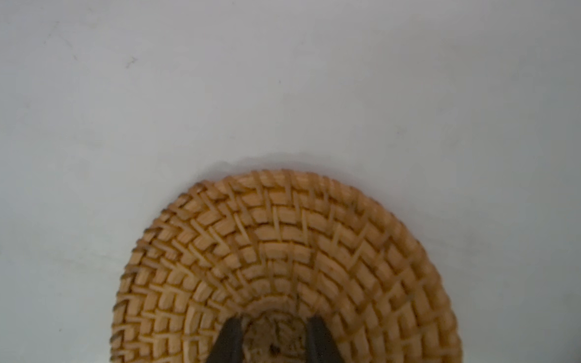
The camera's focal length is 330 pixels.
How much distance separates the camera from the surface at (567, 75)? Roughly 0.095 m.
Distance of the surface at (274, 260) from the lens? The depth is 0.098 m.
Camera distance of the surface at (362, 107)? Maybe 0.099 m.
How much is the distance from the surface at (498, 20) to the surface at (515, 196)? Looks like 0.047 m.
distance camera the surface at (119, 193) About 0.107 m.
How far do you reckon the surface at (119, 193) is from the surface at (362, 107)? Straight line: 0.083 m.
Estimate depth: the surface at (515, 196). 0.098 m, roughly.
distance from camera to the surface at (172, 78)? Around 0.103 m.
